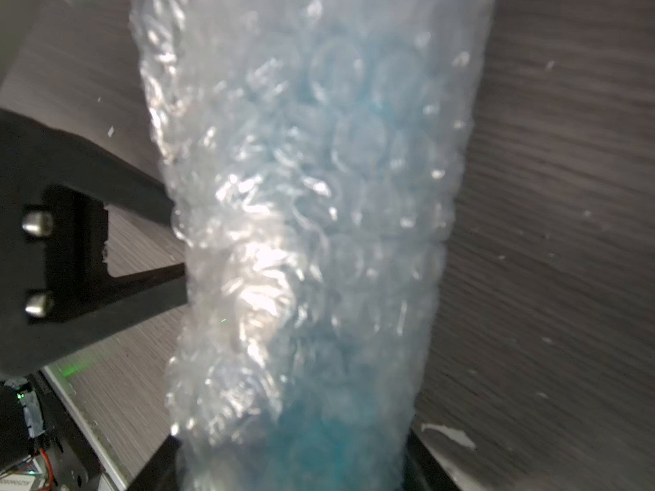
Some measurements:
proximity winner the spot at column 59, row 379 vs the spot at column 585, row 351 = The spot at column 585, row 351
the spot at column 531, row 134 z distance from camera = 3.4 in
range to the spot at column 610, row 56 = 3.1 in
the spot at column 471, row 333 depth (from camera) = 3.8 in
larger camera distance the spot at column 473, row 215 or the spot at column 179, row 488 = The spot at column 473, row 215
